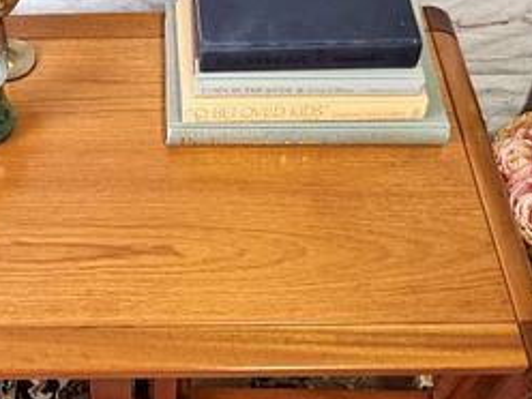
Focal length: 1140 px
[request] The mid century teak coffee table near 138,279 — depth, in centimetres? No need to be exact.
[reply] 115 centimetres or so.
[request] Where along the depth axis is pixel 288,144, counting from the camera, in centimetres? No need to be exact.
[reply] Close to 125 centimetres.
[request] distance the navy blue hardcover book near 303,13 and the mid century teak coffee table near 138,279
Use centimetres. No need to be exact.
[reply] Roughly 33 centimetres in a straight line.
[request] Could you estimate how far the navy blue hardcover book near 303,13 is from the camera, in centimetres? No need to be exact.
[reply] 120 centimetres from the camera.
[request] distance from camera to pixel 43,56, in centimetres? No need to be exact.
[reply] 134 centimetres or so.
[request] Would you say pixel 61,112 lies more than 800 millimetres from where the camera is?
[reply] yes
